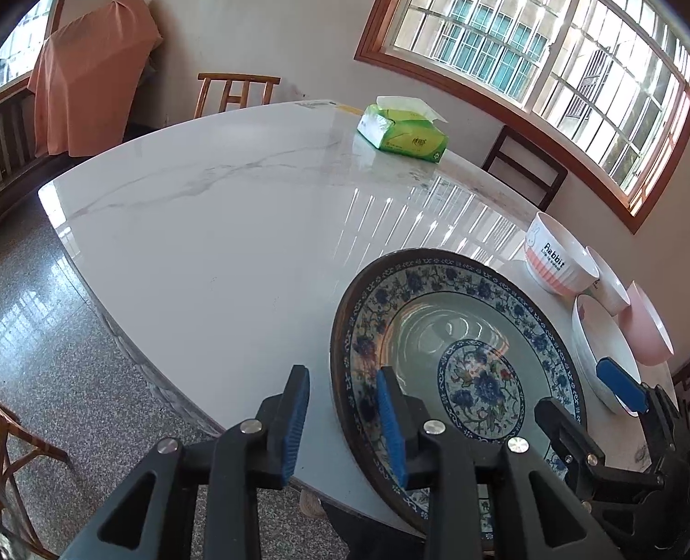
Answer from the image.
- Compare the spot at (284, 141) with the spot at (570, 318): which one is closer to the camera?
[A] the spot at (570, 318)
[B] the spot at (284, 141)
- A
- Quick one: depth of the spot at (242, 459)?
[A] 5.8 cm
[B] 9.6 cm
[C] 16.0 cm
- A
- What's the depth of the spot at (384, 186) in this frame?
[A] 31.8 cm
[B] 48.1 cm
- A
- Quick one: depth of the spot at (540, 319)?
[A] 162.3 cm
[B] 38.4 cm
[C] 18.7 cm
[D] 79.0 cm
- C
- Which of the spot at (419, 83) and the spot at (233, 371) is the camera farther from?
[A] the spot at (233, 371)
[B] the spot at (419, 83)
- B
- Based on this photo, what's the distance between the spot at (384, 186) and the spot at (242, 459)?
[A] 14.4 cm
[B] 31.3 cm
- B
- how far between the spot at (284, 141) and the spot at (233, 371)
[A] 13.2 cm
[B] 31.9 cm
[C] 8.5 cm
[D] 20.5 cm
- B
